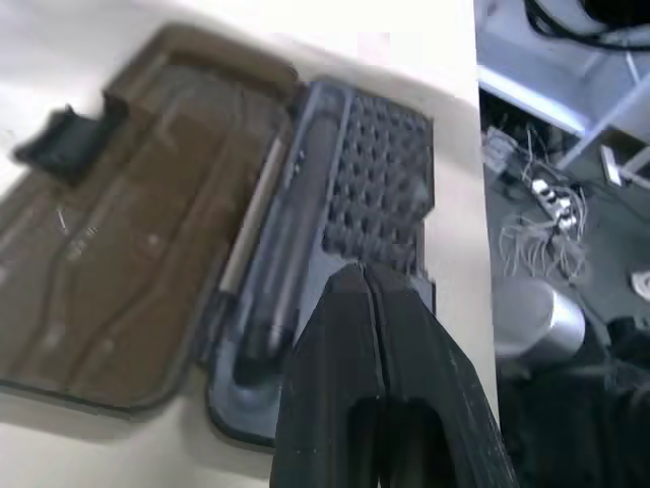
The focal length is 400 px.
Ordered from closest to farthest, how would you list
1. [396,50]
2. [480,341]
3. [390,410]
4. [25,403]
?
[390,410] → [25,403] → [480,341] → [396,50]

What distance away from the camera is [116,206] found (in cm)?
17.6

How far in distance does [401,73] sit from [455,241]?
0.519 feet

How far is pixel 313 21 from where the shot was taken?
32.1 cm

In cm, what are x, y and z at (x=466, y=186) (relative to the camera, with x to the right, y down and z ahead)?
(9.1, -3.8, 26.1)

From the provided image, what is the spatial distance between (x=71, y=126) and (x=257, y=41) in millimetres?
154

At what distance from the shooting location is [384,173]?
0.222 m

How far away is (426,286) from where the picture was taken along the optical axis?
19.5 cm

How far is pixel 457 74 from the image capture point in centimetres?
34.2

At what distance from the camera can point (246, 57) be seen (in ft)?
0.874

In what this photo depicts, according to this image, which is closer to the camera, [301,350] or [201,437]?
[301,350]

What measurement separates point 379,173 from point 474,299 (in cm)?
8.4

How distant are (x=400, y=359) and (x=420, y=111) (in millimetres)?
266

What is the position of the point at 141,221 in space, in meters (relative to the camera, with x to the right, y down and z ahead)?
(-0.080, -0.011, 0.176)

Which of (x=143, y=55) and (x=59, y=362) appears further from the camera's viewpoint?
(x=143, y=55)

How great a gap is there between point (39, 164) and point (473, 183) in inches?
9.40

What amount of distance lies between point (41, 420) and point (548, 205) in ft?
4.641

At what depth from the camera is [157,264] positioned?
0.169m

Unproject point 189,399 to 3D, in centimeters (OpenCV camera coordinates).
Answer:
(-5.1, 5.7, 15.0)

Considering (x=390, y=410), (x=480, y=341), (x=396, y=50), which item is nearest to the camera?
(x=390, y=410)

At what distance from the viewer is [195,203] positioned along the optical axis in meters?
0.190

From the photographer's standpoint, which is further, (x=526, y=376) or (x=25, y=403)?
(x=526, y=376)

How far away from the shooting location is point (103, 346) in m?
0.146
